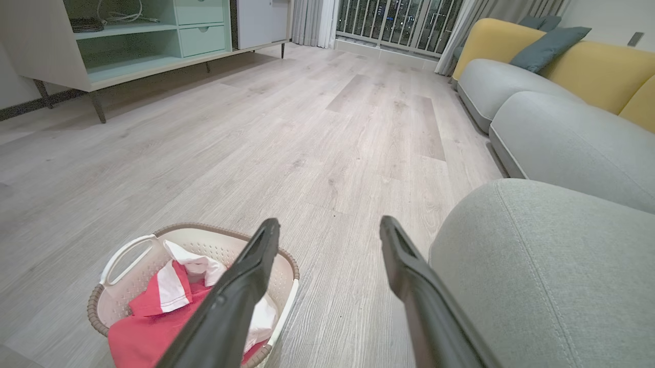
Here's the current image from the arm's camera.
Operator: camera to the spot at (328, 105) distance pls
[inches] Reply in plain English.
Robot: Along the camera's viewing axis, the spot at (328, 105) is 68.8 in out.
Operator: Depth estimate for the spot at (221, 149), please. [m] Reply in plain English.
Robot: In camera coordinates, the spot at (221, 149) has a depth of 1.083 m.
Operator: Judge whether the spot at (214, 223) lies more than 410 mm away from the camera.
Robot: yes
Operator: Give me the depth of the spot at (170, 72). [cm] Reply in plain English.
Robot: The distance from the camera to the spot at (170, 72) is 182.6 cm.
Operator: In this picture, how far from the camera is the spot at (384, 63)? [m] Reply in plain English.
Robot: The range from the camera to the spot at (384, 63) is 3.494 m.
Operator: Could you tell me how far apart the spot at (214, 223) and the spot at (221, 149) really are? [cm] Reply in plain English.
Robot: The segment joining the spot at (214, 223) and the spot at (221, 149) has a length of 44.4 cm.
